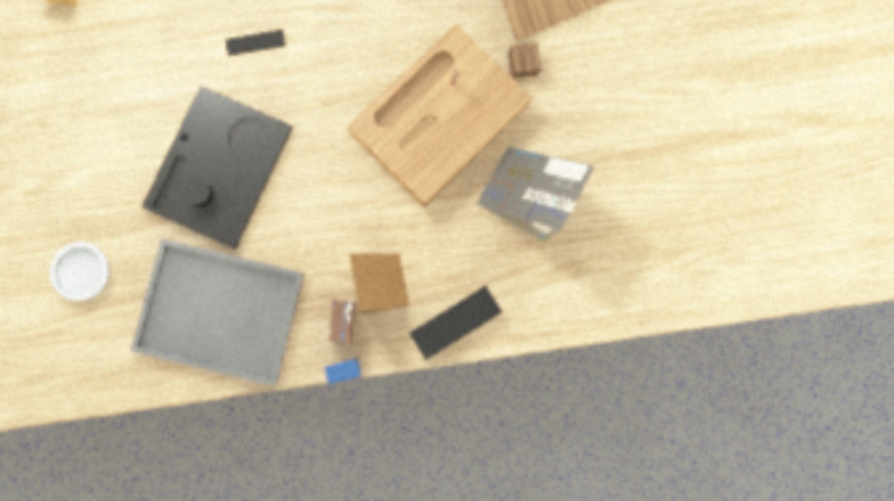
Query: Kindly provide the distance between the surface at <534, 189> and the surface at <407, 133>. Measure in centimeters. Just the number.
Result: 15.1
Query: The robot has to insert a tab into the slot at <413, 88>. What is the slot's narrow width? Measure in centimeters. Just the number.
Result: 2.3
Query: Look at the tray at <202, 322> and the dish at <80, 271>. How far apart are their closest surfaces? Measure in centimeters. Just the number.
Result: 4.6
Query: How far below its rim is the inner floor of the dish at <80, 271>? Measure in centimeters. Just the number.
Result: 1.5
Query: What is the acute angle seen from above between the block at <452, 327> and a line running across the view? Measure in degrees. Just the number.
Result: 32
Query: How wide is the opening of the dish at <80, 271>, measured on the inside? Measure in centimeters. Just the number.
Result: 5.4
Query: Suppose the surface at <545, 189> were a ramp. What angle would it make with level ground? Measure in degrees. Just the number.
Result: 56
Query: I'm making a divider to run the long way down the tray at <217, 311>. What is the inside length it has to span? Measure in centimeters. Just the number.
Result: 14.6
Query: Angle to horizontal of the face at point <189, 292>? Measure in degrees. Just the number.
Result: 0
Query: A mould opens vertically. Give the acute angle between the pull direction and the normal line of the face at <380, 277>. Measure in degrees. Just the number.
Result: 68
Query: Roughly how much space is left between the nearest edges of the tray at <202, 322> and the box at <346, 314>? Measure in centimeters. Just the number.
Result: 4.0
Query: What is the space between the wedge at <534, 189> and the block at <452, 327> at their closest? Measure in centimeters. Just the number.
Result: 7.4
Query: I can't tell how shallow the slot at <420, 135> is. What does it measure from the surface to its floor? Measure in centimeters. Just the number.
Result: 0.9
